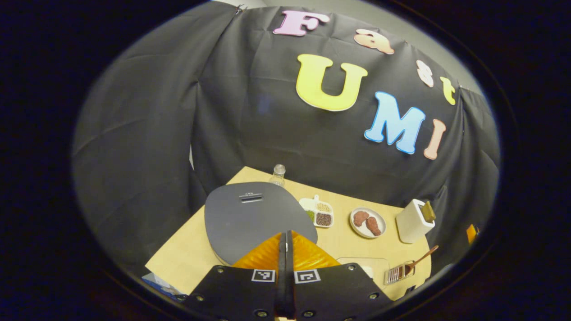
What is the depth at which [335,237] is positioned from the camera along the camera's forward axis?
0.460 meters

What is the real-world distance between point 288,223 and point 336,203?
465 mm

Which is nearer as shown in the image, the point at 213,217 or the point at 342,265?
the point at 342,265

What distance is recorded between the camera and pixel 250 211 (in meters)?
0.292

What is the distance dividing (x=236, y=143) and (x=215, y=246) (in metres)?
0.657

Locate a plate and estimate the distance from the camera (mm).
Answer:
(367, 222), 525 mm

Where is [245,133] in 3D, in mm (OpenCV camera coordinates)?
(-210, -166, 732)

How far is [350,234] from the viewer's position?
0.476 meters

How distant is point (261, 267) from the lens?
0.079m

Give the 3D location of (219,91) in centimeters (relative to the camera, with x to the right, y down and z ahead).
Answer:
(-35.5, -42.3, 63.3)

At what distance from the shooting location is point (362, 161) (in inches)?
26.72

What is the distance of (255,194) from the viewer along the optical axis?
0.347 metres

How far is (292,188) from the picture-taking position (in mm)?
710

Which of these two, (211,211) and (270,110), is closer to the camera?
(211,211)

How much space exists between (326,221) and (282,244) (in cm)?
48.1

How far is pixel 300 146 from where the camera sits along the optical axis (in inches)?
27.95

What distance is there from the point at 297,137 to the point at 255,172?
0.317 meters

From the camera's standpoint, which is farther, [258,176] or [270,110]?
[258,176]
